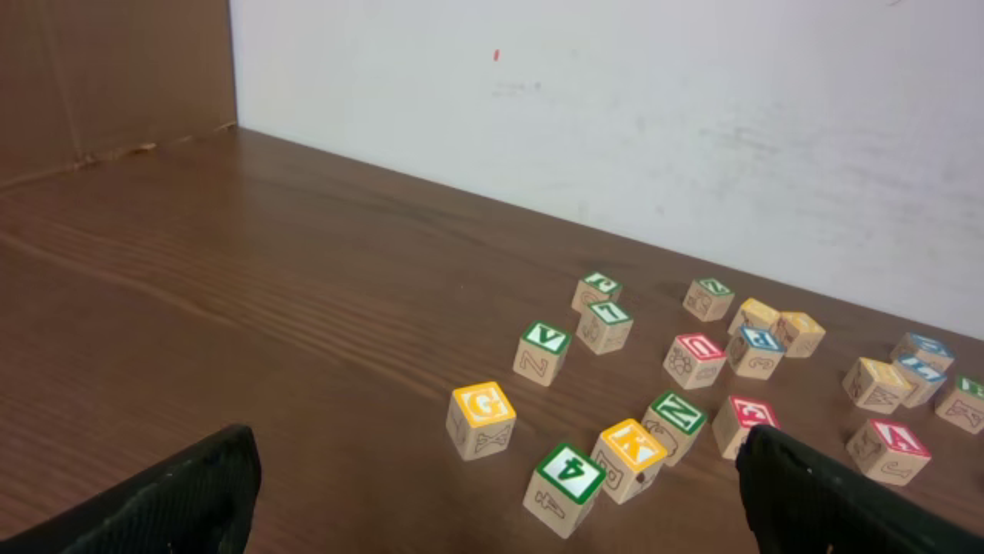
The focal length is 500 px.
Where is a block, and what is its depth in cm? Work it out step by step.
Location: (569, 476)
Edges: (540, 519), (587, 457)
Size in pixels = √((587 − 540)² + (519 − 457)²) = 78 px
Physical size ≈ 4.1 cm
Distance = focal length × physical size / size in pixels = 500 × 4.1 / 78 = 26.3 cm
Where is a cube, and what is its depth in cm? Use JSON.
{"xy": [886, 451], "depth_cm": 32.8}
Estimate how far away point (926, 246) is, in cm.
53.3
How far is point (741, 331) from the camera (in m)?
0.417
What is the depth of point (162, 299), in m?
0.363
